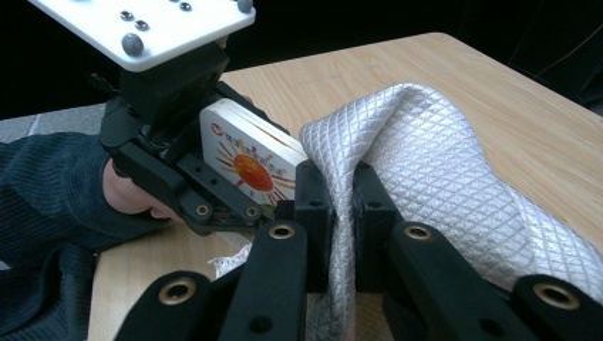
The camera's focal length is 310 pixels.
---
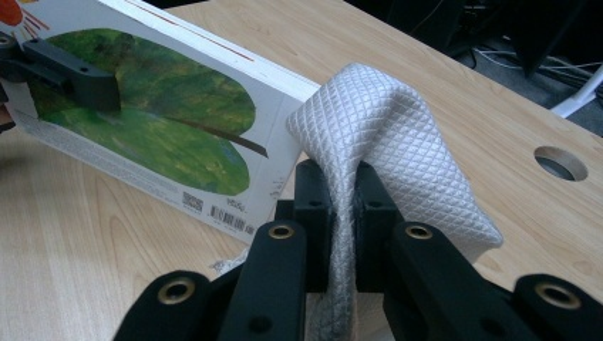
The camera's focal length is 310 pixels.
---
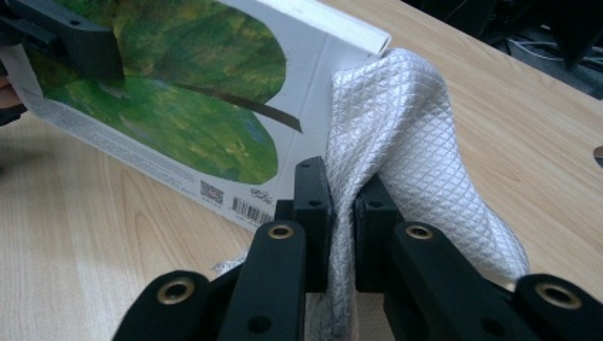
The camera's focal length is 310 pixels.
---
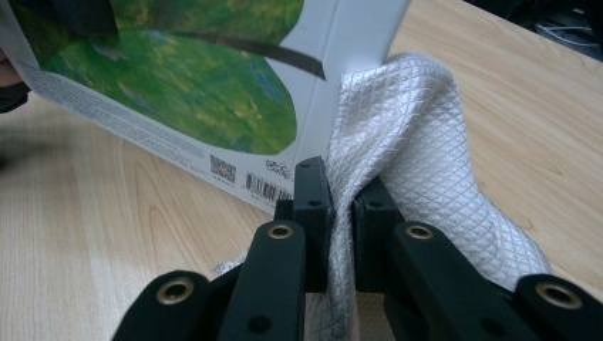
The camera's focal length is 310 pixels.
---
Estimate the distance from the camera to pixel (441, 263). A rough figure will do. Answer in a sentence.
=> It's about 60 mm away.
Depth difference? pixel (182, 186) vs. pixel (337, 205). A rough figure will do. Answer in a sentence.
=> Pixel (182, 186) sits 153 mm further back.
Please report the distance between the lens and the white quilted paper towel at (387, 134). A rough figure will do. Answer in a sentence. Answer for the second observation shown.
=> Its depth is about 103 mm.
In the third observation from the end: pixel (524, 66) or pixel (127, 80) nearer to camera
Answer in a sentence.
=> I'd say pixel (127, 80).
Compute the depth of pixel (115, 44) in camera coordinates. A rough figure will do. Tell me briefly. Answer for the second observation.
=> Estimated at 133 mm.
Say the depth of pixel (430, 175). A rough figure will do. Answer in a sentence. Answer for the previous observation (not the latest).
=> Its depth is about 95 mm.
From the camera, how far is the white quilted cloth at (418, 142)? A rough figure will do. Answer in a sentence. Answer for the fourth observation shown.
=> The white quilted cloth at (418, 142) sits about 95 mm away.
